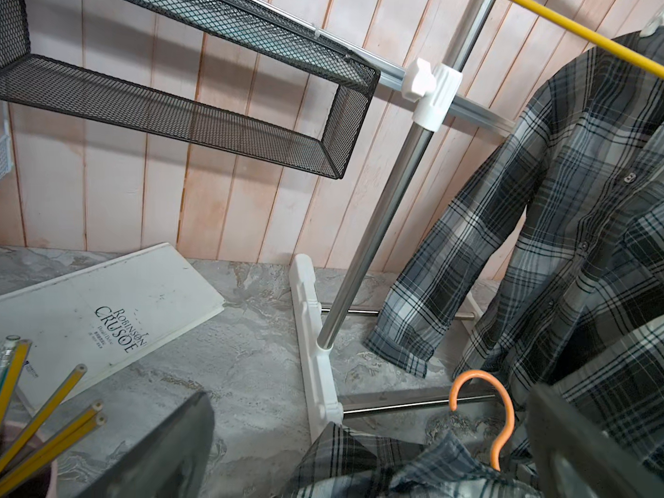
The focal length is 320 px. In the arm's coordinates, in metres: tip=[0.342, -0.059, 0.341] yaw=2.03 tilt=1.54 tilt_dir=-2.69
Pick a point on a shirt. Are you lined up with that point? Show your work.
Shirt: at (649, 190)
Going straight down, the gripper lands: below the image
Offset right in the image: about 0.315 m
Offset up in the image: about 0.272 m
Image right, in the arm's axes = (cos(yaw), sin(yaw)) = (cos(2.03), sin(2.03)) = (-0.443, 0.896)
Image up, in the arm's axes = (-sin(yaw), cos(yaw)) = (-0.896, -0.443)
Move = offset right * image right + offset up * image up = 0.315 * (-0.443, 0.896) + 0.272 * (-0.896, -0.443) = (-0.383, 0.162) m
New position = tip + move = (0.342, -0.059) + (-0.383, 0.162) = (-0.041, 0.103) m
Length of the move = sqrt((-0.383)^2 + 0.162^2) = 0.416 m
Lined up (within 0.02 m)? 0.416 >= 0.02, so no
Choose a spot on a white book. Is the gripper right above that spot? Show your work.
White book: at (99, 316)
Going straight down, the gripper lands: below the image
Offset right in the image: about -0.240 m
Offset up in the image: about 0.229 m
Image right, in the arm's axes = (cos(yaw), sin(yaw)) = (cos(2.03), sin(2.03)) = (-0.443, 0.896)
Image up, in the arm's axes = (-sin(yaw), cos(yaw)) = (-0.896, -0.443)
Move = offset right * image right + offset up * image up = -0.240 * (-0.443, 0.896) + 0.229 * (-0.896, -0.443) = (-0.099, -0.316) m
New position = tip + move = (0.342, -0.059) + (-0.099, -0.316) = (0.243, -0.375) m
Length of the move = sqrt((-0.099)^2 + (-0.316)^2) = 0.331 m
Lined up (within 0.02 m)? 0.331 >= 0.02, so no
